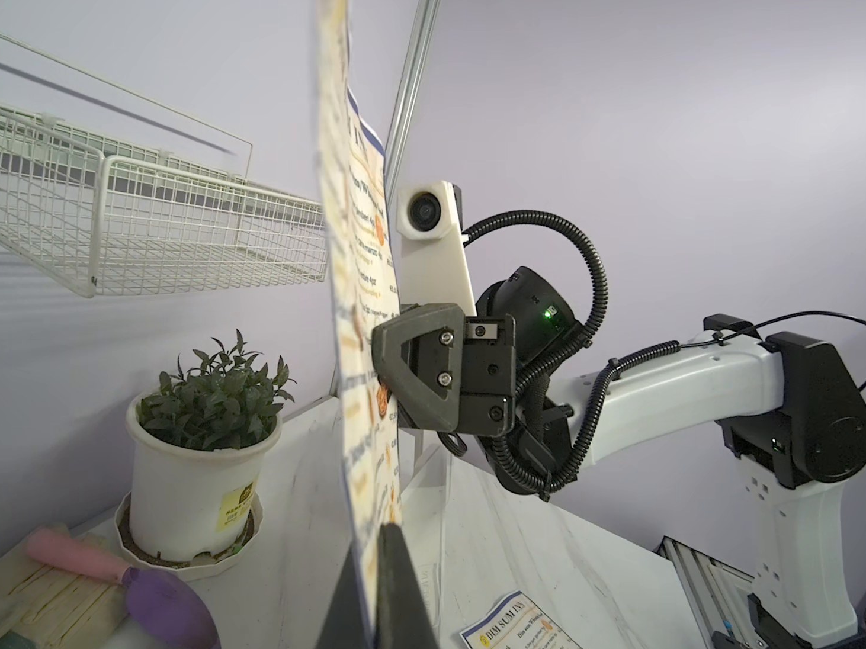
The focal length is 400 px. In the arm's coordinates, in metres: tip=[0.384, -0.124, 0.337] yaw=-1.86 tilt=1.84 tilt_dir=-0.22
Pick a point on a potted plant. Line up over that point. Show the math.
Potted plant: pixel (204, 428)
Going straight down, the gripper lands at: (383, 546)
Offset right in the picture ~ -0.155 m
Offset up in the picture ~ 0.314 m
Picture right, in the arm's axes = (cos(yaw), sin(yaw)) = (cos(-1.86), sin(-1.86)) = (-0.285, -0.958)
Picture up, in the arm's axes = (-sin(yaw), cos(yaw)) = (0.958, -0.285)
Move = offset right * picture right + offset up * picture up = -0.155 * (-0.285, -0.958) + 0.314 * (0.958, -0.285) = (0.345, 0.059) m
New position = tip + move = (0.384, -0.124) + (0.345, 0.059) = (0.729, -0.065) m
Distance to move = sqrt(0.345**2 + 0.059**2) = 0.350 m
Already lined up (within 0.02 m)? 0.350 >= 0.02, so no
